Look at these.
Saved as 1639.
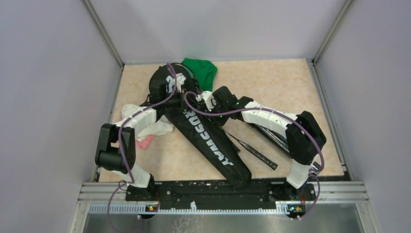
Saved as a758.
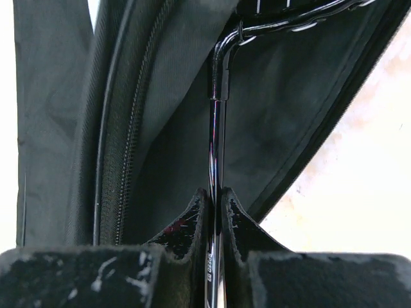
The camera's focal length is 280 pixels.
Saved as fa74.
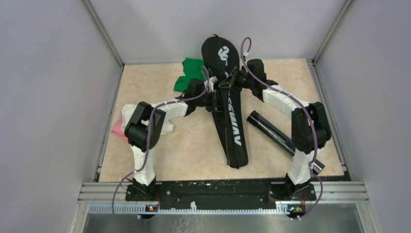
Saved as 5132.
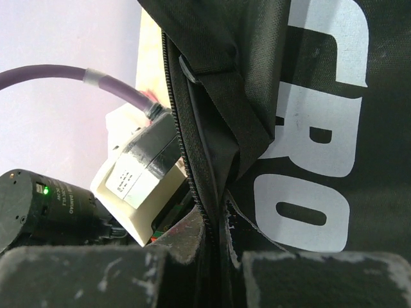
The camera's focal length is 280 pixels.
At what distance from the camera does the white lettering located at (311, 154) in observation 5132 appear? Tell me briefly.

Estimated at 21.4 centimeters.

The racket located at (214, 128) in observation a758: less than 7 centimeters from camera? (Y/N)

N

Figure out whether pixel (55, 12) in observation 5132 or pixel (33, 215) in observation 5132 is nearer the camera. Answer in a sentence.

It's pixel (33, 215) in observation 5132.

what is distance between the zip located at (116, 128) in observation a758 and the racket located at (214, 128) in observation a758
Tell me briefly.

Best guess: 4.1 centimeters.

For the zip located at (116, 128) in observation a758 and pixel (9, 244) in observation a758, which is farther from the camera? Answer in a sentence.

Pixel (9, 244) in observation a758 is deeper.

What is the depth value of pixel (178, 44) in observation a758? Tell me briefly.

Roughly 11.5 centimeters.

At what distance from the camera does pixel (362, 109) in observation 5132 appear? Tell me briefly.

About 20.2 centimeters from the camera.

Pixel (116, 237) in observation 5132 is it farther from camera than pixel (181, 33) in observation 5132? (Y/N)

Y

